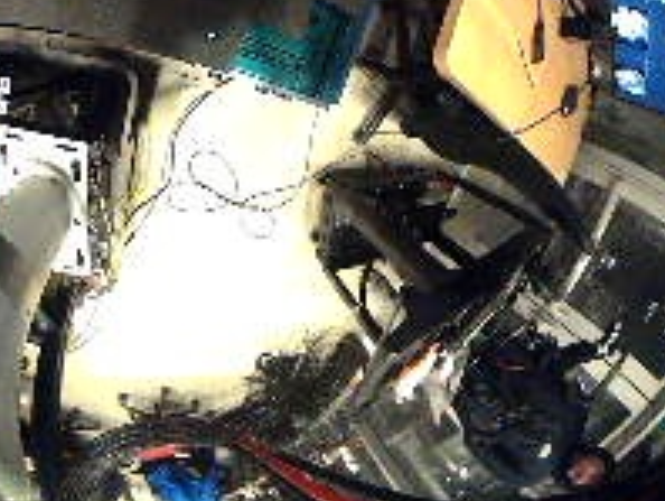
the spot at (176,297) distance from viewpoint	126.5 cm
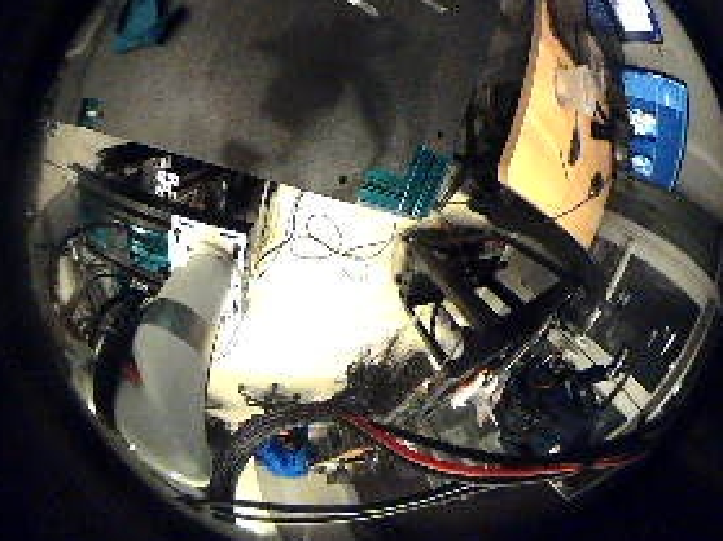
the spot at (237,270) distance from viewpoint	30.1 cm
